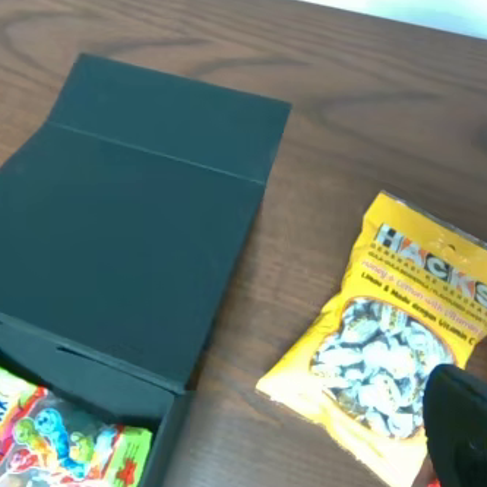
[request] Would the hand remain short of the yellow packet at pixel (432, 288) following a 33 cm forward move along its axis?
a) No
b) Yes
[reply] a
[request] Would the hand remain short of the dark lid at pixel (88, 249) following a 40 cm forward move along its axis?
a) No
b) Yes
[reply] a
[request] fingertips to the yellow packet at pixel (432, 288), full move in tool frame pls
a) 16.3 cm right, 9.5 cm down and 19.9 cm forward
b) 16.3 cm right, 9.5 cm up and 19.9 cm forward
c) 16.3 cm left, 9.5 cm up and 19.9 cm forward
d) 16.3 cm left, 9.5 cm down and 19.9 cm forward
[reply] a
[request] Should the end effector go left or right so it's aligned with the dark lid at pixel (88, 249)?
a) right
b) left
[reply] b
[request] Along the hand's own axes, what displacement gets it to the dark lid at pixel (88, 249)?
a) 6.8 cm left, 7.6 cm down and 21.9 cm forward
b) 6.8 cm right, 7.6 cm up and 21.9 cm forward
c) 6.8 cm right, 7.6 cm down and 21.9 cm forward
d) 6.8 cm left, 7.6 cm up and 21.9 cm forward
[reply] a
